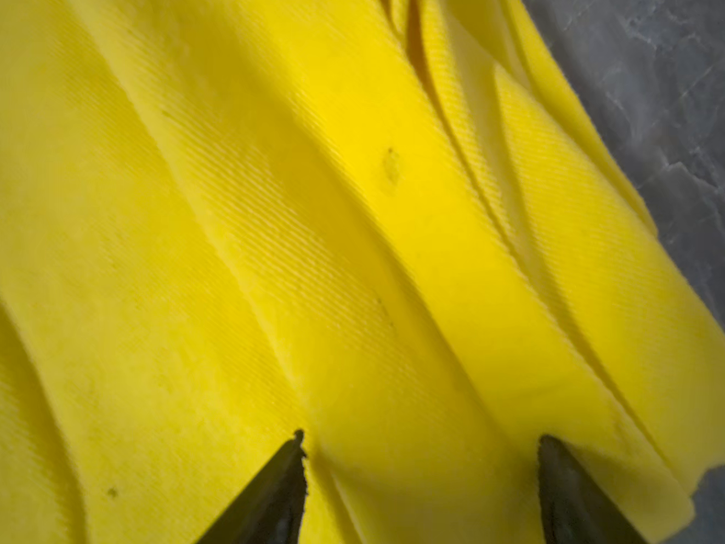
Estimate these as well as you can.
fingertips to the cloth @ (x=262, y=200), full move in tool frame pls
Left by 0.039 m, up by 0.058 m, forward by 0.026 m
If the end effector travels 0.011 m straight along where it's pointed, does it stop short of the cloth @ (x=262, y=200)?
Yes
